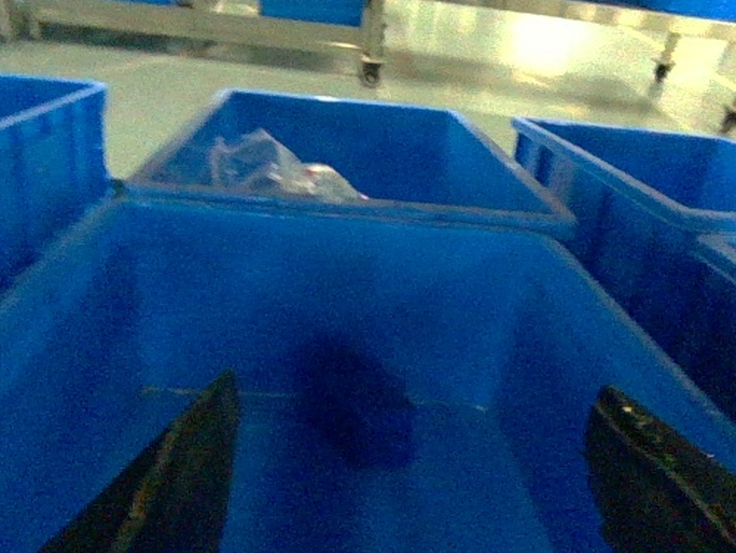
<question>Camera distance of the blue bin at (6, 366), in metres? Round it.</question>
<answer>I'd estimate 0.25m.</answer>
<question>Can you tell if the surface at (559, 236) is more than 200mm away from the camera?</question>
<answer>Yes.</answer>
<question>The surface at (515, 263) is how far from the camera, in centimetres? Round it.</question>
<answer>Approximately 44cm.</answer>
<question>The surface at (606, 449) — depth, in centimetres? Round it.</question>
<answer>Roughly 9cm.</answer>
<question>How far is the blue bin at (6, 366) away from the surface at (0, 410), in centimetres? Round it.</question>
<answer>2cm</answer>
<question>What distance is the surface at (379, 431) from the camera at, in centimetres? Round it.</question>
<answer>The camera is 41cm from the surface at (379, 431).</answer>
